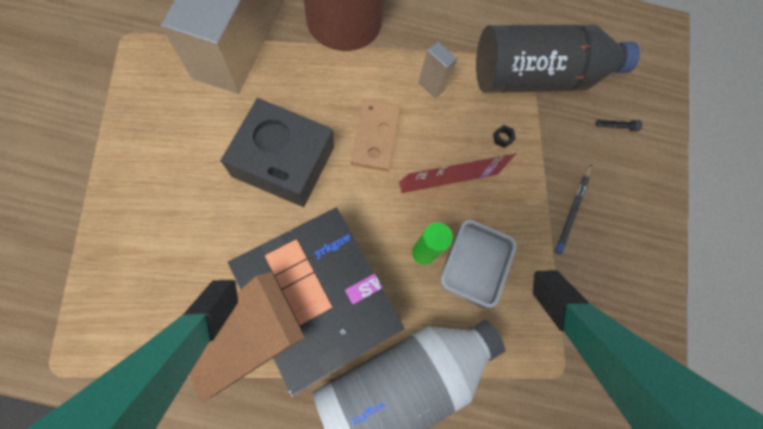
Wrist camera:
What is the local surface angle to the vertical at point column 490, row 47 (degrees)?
0 deg
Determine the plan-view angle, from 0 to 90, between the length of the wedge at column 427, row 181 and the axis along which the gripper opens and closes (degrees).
12 deg
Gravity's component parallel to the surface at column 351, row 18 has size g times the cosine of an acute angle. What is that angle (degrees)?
0 deg
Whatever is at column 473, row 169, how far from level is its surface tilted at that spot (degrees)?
90 deg
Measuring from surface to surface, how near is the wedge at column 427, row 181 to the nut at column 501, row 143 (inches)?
0.8 inches
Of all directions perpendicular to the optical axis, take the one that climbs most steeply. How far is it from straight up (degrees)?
73 deg
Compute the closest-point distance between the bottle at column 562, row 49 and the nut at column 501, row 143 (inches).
1.3 inches
